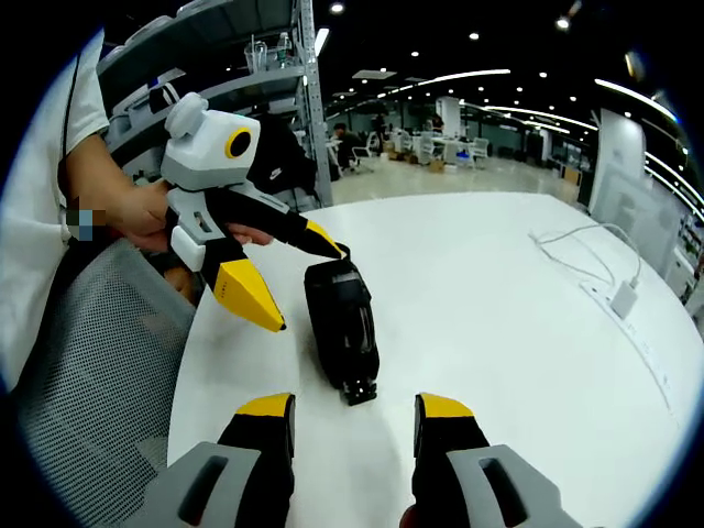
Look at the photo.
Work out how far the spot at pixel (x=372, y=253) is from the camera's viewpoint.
344 millimetres

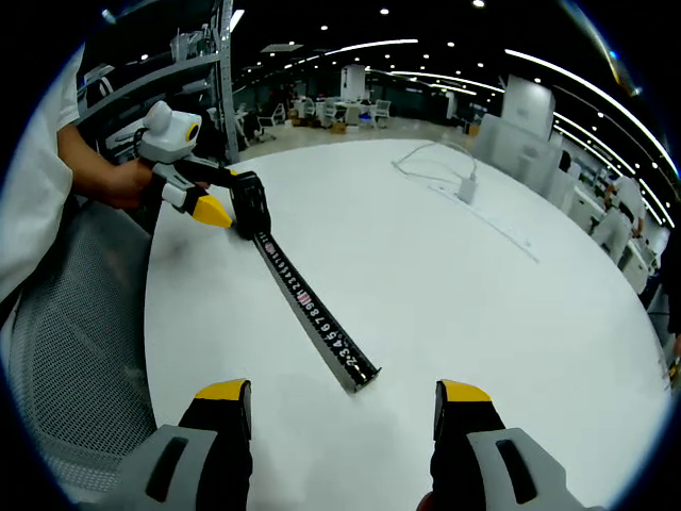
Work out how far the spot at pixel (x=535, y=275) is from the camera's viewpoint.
277 millimetres

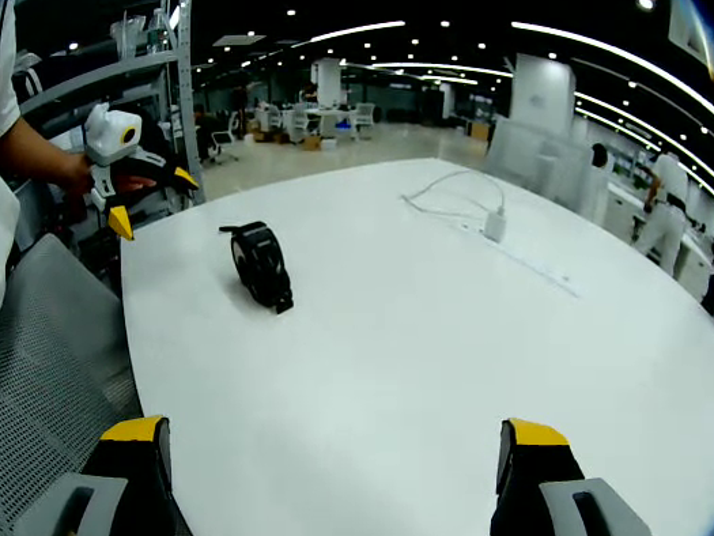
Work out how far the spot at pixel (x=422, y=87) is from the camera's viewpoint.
4985 millimetres

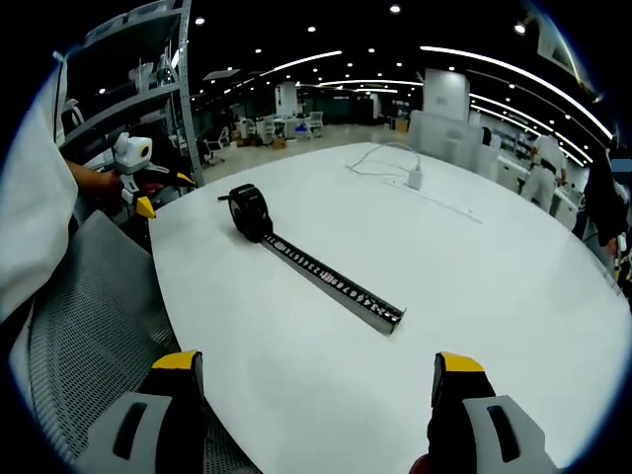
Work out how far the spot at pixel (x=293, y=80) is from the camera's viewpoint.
4060 millimetres

